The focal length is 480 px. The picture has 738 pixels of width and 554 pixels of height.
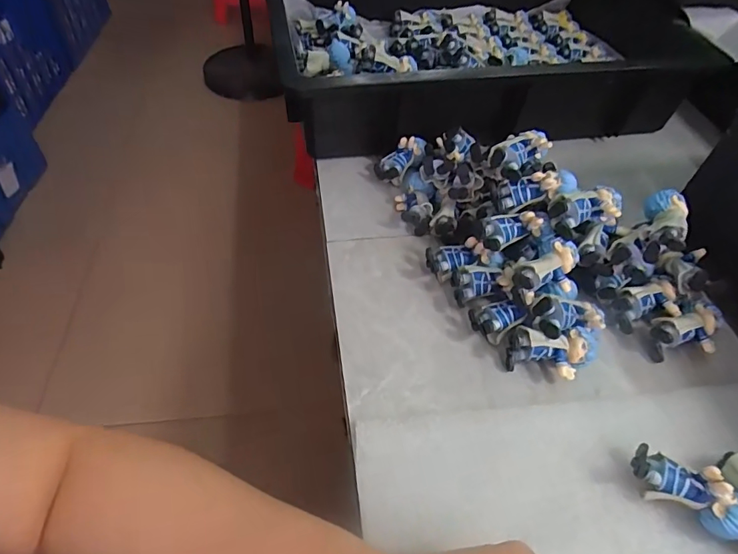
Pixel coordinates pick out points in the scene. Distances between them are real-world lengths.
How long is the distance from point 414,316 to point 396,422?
0.089 meters

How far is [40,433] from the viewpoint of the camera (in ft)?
0.863

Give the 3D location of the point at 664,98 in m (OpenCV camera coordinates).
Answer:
(0.309, -0.187, 0.497)

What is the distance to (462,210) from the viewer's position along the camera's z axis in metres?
0.417

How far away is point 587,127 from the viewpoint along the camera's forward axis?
1.693 feet

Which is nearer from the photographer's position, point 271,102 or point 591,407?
point 591,407

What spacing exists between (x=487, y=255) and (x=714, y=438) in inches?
7.53

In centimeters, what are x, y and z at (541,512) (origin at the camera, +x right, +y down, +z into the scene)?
(10.1, 13.8, 27.8)

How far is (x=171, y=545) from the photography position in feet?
0.808

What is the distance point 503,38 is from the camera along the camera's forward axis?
629 millimetres

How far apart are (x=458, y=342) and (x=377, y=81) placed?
0.762ft

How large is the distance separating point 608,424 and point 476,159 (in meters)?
0.225

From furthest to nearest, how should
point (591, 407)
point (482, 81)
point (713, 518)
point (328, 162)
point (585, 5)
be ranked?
point (585, 5)
point (328, 162)
point (482, 81)
point (591, 407)
point (713, 518)

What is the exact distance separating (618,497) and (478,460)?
8.7cm

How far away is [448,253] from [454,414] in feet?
0.427

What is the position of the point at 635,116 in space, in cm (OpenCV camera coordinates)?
(28.9, -17.4, 51.6)

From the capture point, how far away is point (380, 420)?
12.14 inches

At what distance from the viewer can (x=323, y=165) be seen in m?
0.479

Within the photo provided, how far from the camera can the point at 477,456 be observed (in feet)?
0.965

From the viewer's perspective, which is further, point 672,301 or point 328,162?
point 328,162

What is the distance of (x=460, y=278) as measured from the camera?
36.9cm

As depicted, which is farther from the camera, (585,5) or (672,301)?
(585,5)

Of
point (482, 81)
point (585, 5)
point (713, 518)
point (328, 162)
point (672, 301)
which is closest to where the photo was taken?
point (713, 518)
